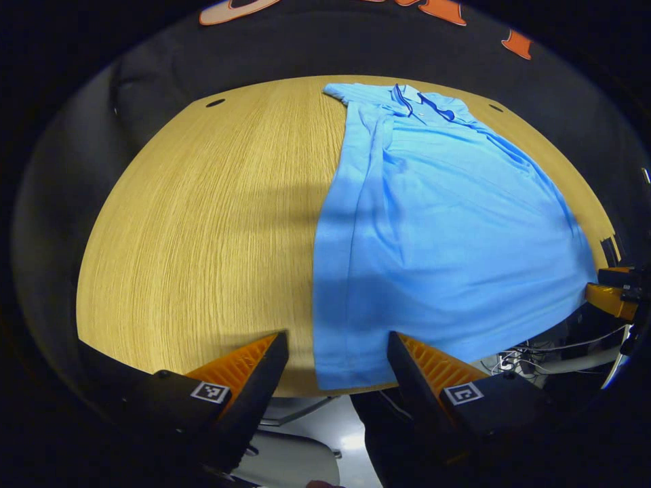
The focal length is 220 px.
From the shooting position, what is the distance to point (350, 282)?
16.1cm

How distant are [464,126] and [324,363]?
0.466 metres

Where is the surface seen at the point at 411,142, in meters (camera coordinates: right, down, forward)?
(0.114, -0.157, 0.247)

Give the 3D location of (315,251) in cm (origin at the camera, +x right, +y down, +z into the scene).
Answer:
(-0.8, 0.7, 17.8)

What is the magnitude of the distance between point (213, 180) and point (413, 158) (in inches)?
9.88

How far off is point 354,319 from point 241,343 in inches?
3.66

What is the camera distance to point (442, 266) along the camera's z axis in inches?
6.30

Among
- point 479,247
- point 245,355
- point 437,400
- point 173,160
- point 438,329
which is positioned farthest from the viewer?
point 173,160

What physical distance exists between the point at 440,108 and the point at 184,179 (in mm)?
489

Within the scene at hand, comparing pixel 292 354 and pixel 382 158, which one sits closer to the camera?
pixel 292 354

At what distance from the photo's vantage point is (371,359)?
130 millimetres

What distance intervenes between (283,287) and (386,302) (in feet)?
0.270

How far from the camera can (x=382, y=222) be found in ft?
0.604

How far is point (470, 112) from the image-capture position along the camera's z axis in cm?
34.0

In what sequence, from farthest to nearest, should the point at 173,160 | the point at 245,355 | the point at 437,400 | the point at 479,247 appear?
the point at 173,160
the point at 479,247
the point at 245,355
the point at 437,400

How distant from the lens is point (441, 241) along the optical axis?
0.171 meters

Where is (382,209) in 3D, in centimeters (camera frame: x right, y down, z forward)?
(5.1, -3.6, 19.1)

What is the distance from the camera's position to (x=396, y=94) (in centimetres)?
32.8

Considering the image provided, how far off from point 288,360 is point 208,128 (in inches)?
18.27

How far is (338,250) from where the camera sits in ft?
0.576

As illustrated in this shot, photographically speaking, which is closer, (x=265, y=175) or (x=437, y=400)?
(x=437, y=400)

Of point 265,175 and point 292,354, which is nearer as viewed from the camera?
point 292,354

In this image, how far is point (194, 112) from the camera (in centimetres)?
42.0
